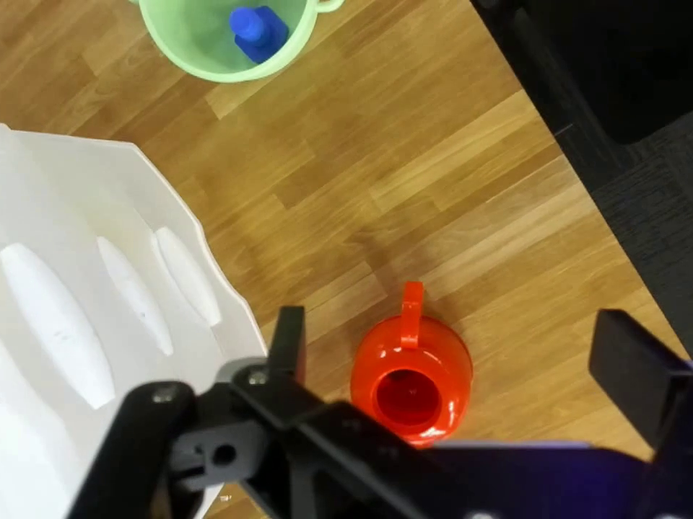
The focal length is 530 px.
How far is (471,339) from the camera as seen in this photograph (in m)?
0.512

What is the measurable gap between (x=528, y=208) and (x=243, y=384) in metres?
0.420

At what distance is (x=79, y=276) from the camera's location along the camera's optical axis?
0.891 ft

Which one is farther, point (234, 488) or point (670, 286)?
point (670, 286)

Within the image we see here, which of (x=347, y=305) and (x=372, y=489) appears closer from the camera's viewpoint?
(x=372, y=489)

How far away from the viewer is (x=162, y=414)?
101 mm

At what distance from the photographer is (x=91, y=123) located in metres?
0.546

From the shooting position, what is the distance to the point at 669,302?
1.204 meters

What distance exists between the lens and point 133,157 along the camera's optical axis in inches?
17.82

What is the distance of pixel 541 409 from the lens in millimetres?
511

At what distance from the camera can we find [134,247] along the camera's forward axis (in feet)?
1.150

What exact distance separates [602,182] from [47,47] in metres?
1.089

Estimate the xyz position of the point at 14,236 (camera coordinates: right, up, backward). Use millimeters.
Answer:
(-151, 10, -244)

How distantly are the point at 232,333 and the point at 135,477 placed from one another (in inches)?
14.27

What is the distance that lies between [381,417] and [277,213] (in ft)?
0.723

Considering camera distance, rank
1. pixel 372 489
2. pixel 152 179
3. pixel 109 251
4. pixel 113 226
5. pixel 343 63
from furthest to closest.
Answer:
1. pixel 343 63
2. pixel 152 179
3. pixel 113 226
4. pixel 109 251
5. pixel 372 489

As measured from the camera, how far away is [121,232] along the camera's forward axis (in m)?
0.347

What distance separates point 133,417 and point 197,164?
0.463 meters

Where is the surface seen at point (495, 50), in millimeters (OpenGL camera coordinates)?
(130, 183, -464)

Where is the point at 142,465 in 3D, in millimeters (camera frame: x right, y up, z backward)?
(-34, -34, -88)

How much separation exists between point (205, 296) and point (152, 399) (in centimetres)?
30.3

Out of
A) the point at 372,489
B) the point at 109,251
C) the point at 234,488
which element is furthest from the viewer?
the point at 234,488

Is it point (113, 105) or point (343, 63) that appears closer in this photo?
point (343, 63)
